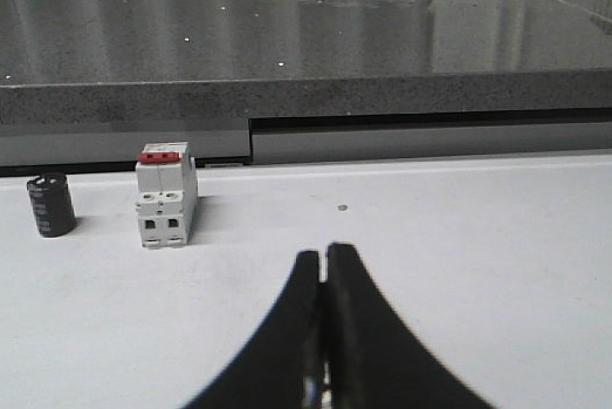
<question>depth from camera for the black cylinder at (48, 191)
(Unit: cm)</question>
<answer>46.7 cm</answer>
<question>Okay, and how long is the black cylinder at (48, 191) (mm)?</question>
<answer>52 mm</answer>
